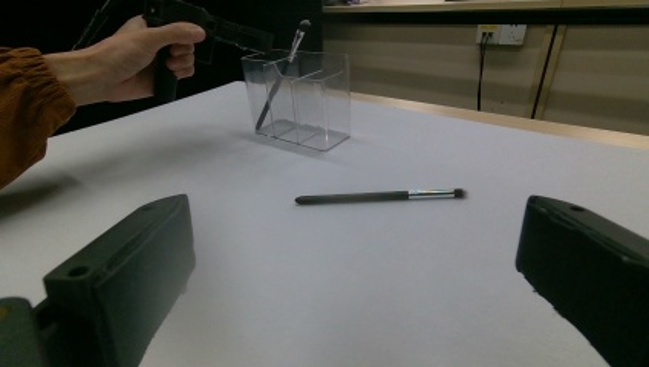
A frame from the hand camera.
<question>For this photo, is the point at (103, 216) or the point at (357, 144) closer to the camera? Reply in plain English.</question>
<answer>For the point at (103, 216) versus the point at (357, 144), closer to the camera is the point at (103, 216).</answer>
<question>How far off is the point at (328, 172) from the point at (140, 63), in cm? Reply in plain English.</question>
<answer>From the point at (140, 63) to the point at (328, 172) it is 22.0 cm.</answer>
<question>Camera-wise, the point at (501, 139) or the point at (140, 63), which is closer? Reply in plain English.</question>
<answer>For the point at (501, 139) versus the point at (140, 63), closer to the camera is the point at (140, 63).</answer>
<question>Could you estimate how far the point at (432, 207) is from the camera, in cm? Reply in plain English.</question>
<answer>Measured from the camera, the point at (432, 207) is 28.7 cm away.</answer>
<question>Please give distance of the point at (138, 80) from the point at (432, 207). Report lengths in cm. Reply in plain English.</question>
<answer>The point at (432, 207) lies at a distance from the point at (138, 80) of about 33.2 cm.</answer>
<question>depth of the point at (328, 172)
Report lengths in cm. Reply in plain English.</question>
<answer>In this image, the depth of the point at (328, 172) is roughly 35.5 cm.</answer>
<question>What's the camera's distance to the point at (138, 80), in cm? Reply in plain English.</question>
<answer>The distance between the lens and the point at (138, 80) is 36.0 cm.</answer>
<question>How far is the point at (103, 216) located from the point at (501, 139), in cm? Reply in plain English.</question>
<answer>The distance of the point at (103, 216) from the point at (501, 139) is about 43.1 cm.</answer>
